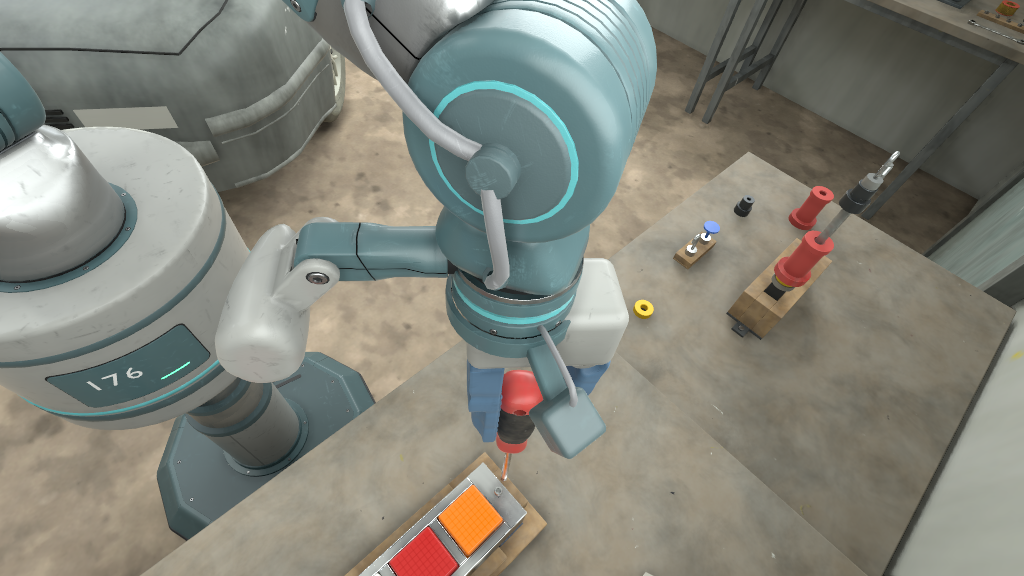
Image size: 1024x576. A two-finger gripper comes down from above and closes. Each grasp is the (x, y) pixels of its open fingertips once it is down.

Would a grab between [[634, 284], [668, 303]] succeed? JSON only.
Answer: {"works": false, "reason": "misses"}

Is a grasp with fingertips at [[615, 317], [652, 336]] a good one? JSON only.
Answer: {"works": false, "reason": "misses"}

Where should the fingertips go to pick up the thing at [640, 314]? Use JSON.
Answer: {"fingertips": [[628, 302], [657, 317]]}

